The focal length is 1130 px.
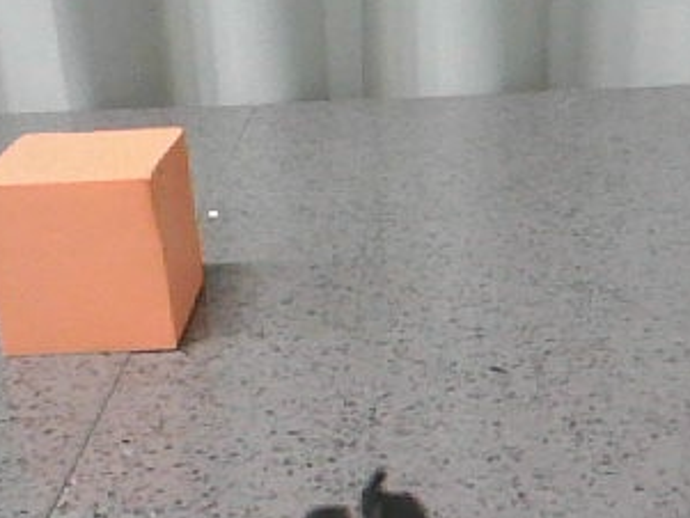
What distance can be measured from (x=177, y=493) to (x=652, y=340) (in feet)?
0.541

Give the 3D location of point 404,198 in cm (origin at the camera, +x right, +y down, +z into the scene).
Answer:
(2.7, -2.8, 51.6)

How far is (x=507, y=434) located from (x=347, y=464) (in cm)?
4.7

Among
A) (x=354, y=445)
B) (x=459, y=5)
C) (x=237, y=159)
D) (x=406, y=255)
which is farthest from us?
(x=459, y=5)

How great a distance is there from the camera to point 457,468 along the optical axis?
1.001 ft

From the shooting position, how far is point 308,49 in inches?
27.43

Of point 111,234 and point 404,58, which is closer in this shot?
point 111,234

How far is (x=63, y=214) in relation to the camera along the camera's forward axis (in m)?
0.369

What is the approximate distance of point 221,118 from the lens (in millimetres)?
673

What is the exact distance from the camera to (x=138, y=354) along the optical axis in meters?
0.385

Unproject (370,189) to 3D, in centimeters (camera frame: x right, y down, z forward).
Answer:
(1.2, -3.3, 53.3)

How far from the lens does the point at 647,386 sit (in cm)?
34.1

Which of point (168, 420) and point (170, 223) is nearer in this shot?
point (168, 420)

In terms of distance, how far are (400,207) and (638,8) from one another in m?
0.260

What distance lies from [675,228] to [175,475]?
0.249 m

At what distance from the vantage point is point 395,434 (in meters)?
0.323

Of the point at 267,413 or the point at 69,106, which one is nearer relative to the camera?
the point at 267,413

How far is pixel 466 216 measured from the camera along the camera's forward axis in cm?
48.9

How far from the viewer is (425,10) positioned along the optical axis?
2.223 ft

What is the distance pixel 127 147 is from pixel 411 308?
0.116 meters

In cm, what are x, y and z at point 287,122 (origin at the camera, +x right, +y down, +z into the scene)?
(-3.3, -7.9, 65.4)

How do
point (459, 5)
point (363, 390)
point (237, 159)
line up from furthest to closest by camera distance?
point (459, 5) > point (237, 159) > point (363, 390)

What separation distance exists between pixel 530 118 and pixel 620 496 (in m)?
0.377
